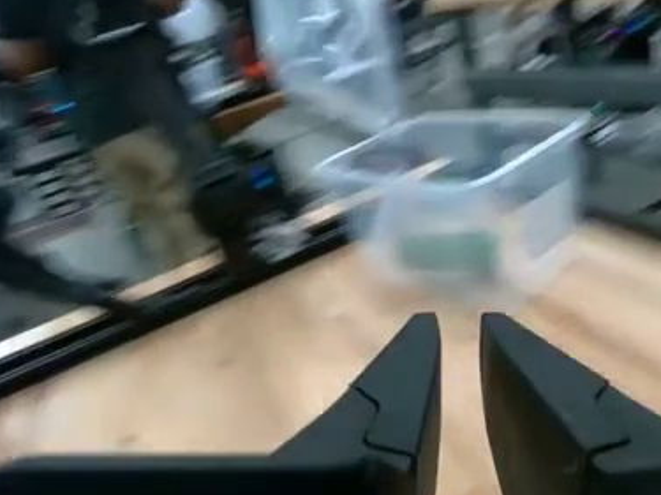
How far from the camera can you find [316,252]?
0.810 m

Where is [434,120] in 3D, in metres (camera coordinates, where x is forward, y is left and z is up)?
(0.708, -0.131, 0.159)

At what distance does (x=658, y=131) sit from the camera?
5.538ft

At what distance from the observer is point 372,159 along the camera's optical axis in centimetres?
70.3

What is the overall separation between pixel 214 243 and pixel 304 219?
0.169m

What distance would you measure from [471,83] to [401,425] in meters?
2.306

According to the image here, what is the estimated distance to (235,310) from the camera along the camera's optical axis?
74.4 cm

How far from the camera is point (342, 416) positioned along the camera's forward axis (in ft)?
0.223

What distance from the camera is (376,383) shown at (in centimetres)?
7.6

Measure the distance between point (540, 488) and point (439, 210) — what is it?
446 mm

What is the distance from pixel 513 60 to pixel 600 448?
94.88 inches

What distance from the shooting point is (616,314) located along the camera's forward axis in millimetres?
491

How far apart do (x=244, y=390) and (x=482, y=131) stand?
400 millimetres

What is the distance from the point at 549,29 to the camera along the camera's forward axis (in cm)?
220.5

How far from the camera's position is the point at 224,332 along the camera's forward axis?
0.698m

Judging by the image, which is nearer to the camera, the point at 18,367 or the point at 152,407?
the point at 152,407

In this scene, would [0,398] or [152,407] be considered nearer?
[152,407]

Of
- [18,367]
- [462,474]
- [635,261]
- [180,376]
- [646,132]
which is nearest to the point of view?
[462,474]

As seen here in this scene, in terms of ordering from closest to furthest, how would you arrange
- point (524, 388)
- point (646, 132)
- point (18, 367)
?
point (524, 388) → point (18, 367) → point (646, 132)

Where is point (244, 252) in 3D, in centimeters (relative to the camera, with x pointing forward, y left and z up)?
(77.6, 11.0, -0.7)

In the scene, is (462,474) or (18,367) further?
(18,367)

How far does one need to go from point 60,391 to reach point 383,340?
1.266 feet

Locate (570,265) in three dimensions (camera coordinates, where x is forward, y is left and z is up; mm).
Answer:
(587, -257, -19)
